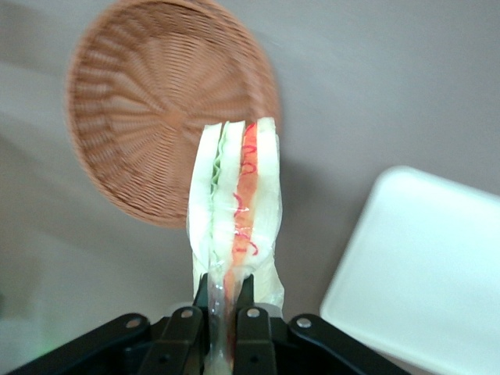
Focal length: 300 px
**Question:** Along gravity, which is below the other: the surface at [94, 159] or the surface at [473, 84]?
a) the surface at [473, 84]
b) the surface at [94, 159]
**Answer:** a

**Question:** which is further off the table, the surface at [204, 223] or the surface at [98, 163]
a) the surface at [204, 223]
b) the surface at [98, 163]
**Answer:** a

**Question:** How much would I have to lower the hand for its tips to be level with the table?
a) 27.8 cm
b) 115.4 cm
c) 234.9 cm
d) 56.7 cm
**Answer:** a

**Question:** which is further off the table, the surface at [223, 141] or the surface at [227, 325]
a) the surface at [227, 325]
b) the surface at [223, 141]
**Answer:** a

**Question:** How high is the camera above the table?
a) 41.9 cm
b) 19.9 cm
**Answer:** a

